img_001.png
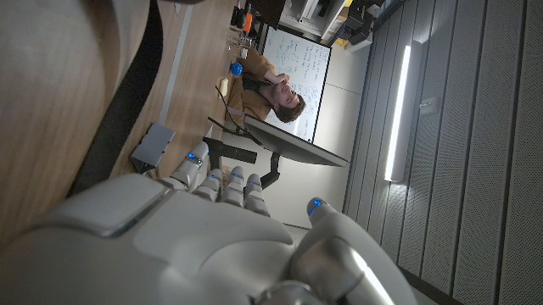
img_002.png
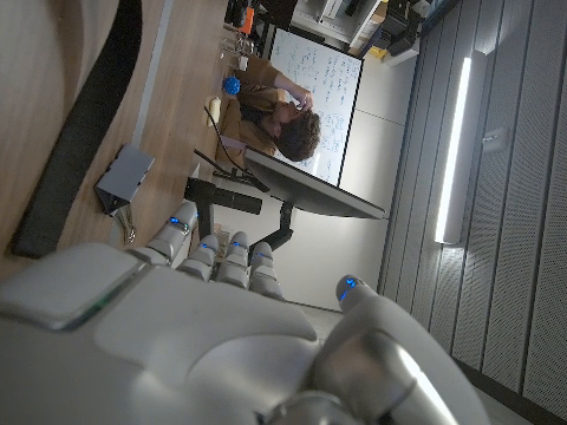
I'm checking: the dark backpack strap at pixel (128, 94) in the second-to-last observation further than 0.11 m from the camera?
Yes.

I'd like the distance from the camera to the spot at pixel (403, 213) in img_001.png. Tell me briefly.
Estimated at 1.57 m.

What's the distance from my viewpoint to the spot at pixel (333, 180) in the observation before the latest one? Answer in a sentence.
That's 2.41 m.

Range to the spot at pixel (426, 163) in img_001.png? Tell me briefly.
1.46 m or so.

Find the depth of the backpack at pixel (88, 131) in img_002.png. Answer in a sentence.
The backpack at pixel (88, 131) in img_002.png sits about 0.15 m away.

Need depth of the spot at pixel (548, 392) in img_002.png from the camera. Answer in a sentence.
Its depth is about 1.10 m.

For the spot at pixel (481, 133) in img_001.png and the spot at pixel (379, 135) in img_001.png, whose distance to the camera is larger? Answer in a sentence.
That's the spot at pixel (379, 135) in img_001.png.

